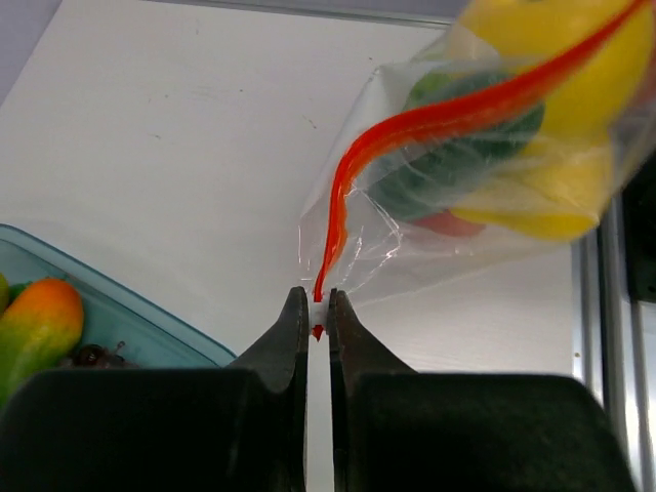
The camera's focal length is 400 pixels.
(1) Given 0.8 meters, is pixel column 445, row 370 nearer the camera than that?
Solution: yes
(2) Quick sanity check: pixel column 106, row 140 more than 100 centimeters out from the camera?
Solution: no
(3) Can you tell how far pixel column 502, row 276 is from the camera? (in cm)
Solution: about 40.3 centimeters
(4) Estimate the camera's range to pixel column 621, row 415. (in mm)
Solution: about 356 millimeters
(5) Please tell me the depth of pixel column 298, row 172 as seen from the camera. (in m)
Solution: about 0.457 meters
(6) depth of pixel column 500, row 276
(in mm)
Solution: about 403 millimeters
